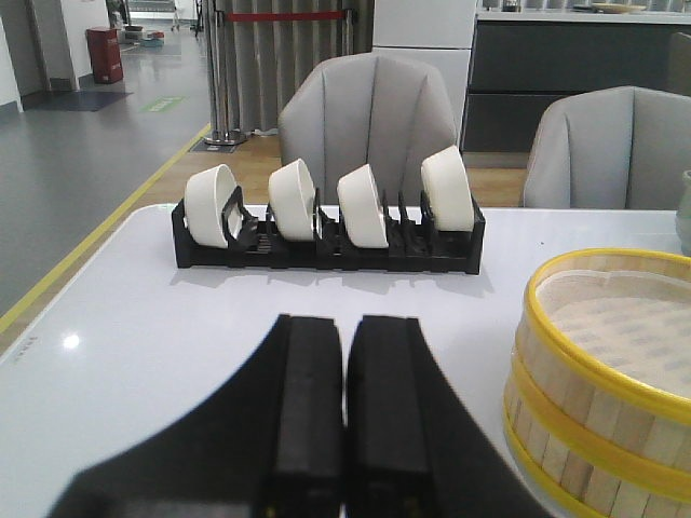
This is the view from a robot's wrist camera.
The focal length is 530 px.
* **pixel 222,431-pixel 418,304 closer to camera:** Pixel 222,431.
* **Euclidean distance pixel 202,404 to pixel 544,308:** 0.411m.
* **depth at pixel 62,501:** 0.067m.
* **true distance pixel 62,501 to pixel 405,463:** 0.046m.
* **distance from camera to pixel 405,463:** 0.080m.
